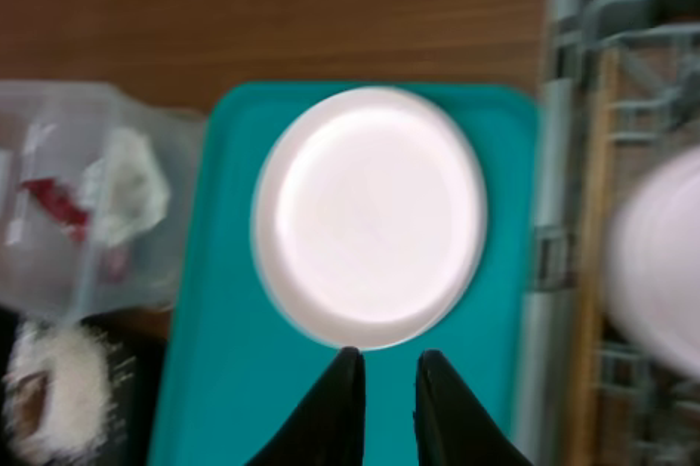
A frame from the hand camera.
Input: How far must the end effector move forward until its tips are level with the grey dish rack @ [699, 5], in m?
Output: approx. 0.198 m
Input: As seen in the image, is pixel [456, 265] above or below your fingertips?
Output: above
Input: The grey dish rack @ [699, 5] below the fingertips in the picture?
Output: no
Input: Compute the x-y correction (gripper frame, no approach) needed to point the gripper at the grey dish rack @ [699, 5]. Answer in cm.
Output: right by 16.2 cm, then up by 5.9 cm
